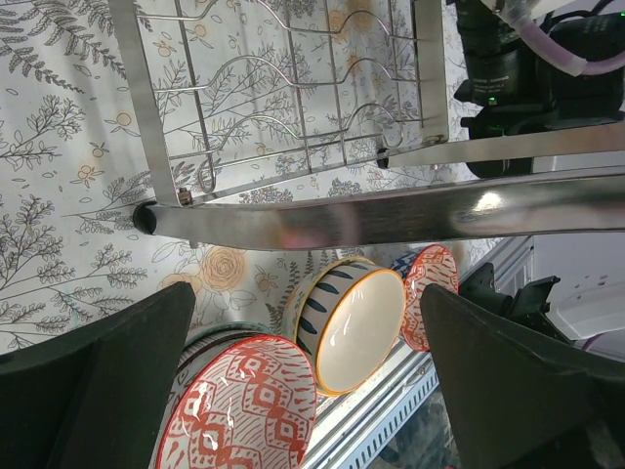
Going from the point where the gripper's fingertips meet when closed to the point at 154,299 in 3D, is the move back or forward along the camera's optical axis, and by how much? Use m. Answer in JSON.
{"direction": "back", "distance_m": 0.033}

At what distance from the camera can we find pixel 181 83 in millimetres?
268

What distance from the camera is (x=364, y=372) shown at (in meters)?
0.342

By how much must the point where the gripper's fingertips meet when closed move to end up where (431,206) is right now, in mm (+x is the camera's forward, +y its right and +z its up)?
(-12, 46, 31)

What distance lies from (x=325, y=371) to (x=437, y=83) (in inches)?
11.48

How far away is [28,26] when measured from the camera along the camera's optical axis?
20.8 centimetres

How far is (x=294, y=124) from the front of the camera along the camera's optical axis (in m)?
0.340

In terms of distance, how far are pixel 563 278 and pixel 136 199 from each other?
0.496 m

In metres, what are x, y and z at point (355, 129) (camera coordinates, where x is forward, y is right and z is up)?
(0.393, 0.043, 0.115)

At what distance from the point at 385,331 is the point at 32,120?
1.011 feet

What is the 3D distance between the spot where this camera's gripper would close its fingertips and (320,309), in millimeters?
137

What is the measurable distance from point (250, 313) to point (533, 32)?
0.931ft

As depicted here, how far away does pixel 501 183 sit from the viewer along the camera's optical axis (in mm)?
127

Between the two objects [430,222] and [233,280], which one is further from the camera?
[233,280]

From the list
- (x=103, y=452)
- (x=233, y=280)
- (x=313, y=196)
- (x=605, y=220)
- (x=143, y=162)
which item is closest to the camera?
(x=103, y=452)

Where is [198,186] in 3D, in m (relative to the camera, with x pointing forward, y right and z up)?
(0.284, -0.087, 0.040)

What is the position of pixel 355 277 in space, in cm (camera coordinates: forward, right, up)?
(28.8, 3.1, -2.9)

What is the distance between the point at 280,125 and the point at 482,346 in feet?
0.904

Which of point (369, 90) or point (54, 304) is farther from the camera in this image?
point (369, 90)

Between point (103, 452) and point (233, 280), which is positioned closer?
point (103, 452)

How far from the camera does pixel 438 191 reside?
133mm

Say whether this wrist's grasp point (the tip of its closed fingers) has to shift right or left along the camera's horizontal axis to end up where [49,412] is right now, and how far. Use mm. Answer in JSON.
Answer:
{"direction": "left", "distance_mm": 44}

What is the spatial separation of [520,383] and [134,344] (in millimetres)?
93

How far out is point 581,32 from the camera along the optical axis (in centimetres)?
27.1

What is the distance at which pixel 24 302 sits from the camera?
0.714ft

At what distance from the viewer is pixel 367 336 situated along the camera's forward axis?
35.6cm

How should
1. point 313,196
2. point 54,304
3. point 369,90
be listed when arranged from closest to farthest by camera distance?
point 54,304, point 313,196, point 369,90
